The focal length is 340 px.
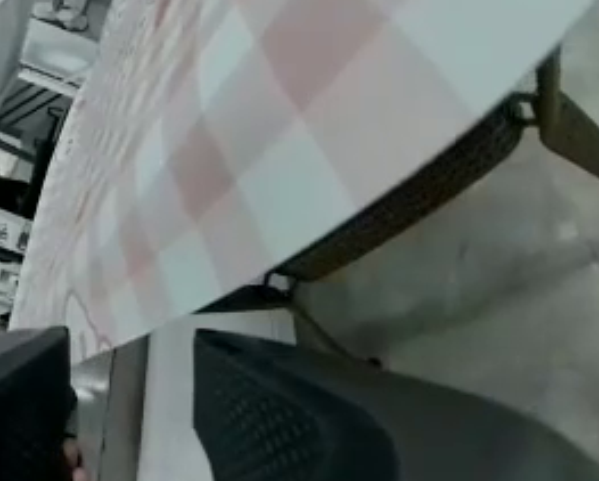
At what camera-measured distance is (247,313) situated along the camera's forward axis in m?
0.496

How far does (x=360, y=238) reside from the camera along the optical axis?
19.50 inches

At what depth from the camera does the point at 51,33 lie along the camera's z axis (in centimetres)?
111.2

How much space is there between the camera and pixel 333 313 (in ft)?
1.775

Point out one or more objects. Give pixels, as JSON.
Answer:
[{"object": "table leg", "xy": [593, 147]}]
